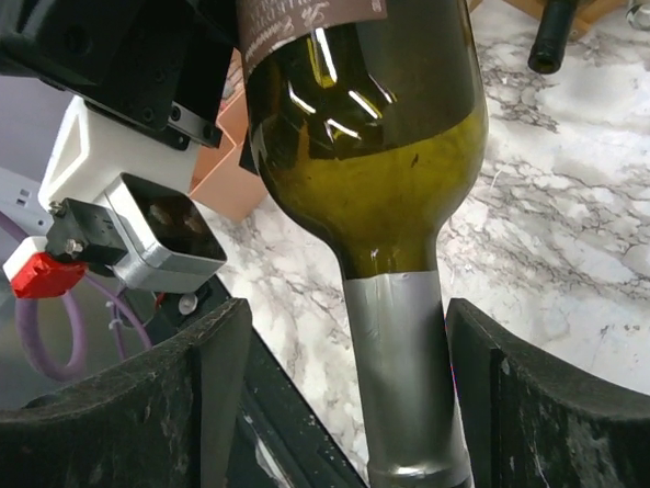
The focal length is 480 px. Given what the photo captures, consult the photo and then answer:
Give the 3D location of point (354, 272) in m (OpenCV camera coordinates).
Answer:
(0.009, 0.008, 0.134)

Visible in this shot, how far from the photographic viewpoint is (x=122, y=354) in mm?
654

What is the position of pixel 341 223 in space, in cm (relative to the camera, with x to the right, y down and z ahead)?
(0.5, -0.6, 13.1)

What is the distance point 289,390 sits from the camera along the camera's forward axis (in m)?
0.514

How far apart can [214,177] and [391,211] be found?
0.474m

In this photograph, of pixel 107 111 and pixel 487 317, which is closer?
pixel 487 317

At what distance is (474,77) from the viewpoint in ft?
0.432

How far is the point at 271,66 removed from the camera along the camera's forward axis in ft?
0.421

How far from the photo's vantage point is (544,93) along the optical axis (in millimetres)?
477

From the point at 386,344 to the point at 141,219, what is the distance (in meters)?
0.101

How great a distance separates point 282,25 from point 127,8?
0.161 ft

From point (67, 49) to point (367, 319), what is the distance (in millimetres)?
109

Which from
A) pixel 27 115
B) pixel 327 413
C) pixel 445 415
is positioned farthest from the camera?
pixel 27 115

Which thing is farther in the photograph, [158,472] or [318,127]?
[318,127]

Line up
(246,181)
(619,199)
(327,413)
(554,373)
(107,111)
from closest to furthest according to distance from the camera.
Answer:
(554,373) → (107,111) → (619,199) → (327,413) → (246,181)

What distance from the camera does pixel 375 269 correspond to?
0.427 ft

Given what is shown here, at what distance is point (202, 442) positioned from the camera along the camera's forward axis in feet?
0.349

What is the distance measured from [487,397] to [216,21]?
0.571ft

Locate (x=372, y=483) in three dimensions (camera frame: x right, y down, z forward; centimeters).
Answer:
(1.3, 6.7, 13.1)

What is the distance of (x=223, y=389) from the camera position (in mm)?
122

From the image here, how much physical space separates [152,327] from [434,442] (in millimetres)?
588

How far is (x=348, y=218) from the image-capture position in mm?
129
